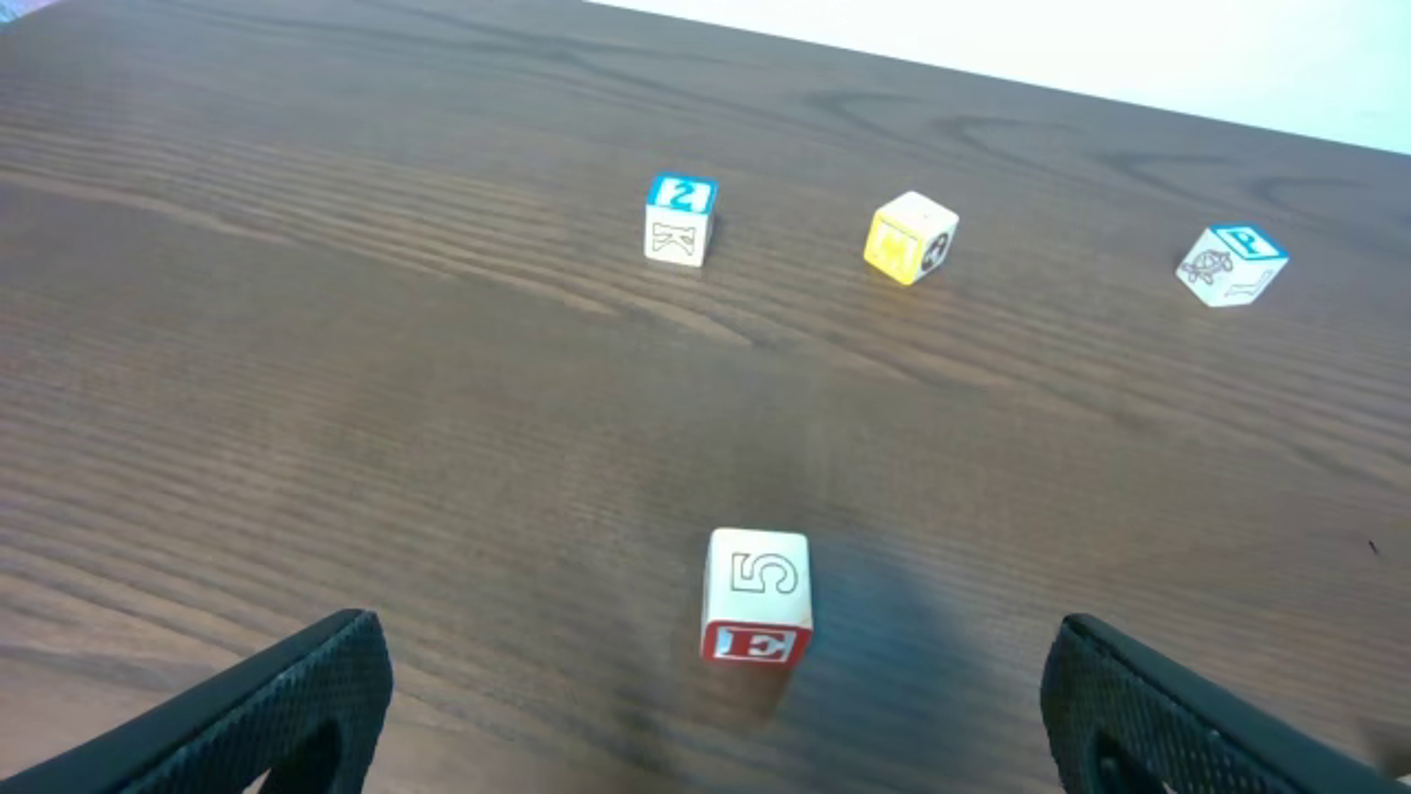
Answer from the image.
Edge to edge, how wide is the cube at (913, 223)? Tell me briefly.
4.1 centimetres or so.
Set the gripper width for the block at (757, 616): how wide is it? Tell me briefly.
Around 3.0 centimetres across.
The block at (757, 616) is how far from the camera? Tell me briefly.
The block at (757, 616) sits about 20.0 centimetres away.
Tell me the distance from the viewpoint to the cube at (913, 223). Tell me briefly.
34.1 centimetres from the camera.
